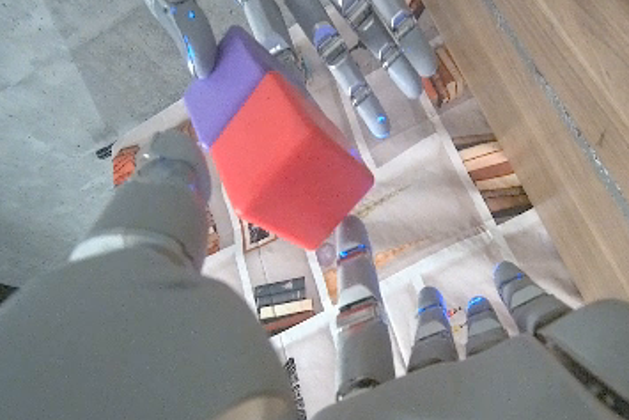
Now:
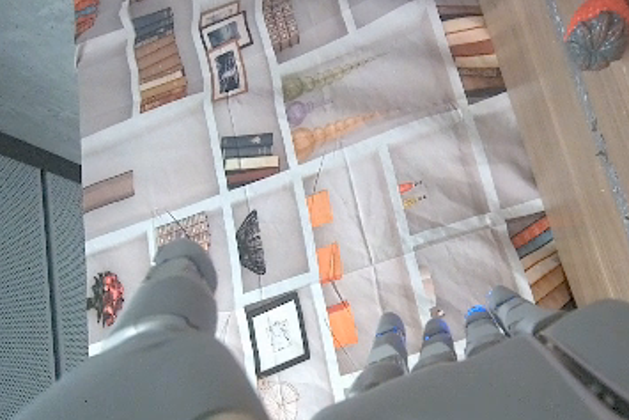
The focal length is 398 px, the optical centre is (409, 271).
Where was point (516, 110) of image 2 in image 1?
[546, 224]
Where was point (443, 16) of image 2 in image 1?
[459, 146]
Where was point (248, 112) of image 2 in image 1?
[280, 259]
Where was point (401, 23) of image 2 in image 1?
[419, 158]
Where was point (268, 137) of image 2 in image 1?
[300, 281]
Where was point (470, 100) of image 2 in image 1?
[497, 220]
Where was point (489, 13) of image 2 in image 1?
[504, 137]
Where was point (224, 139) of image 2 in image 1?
[257, 288]
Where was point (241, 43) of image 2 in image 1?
hidden
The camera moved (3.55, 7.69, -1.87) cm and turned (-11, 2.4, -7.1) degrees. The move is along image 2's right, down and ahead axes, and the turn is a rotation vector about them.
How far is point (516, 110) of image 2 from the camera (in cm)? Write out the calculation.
Match in image 1: (546, 224)
Lens distortion: small, but non-square pixels can throw off triangulation
Estimated depth ≈ 61.5 cm
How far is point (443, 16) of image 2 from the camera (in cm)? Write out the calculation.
Match in image 1: (459, 146)
Lens distortion: small, but non-square pixels can throw off triangulation
Estimated depth ≈ 68.8 cm
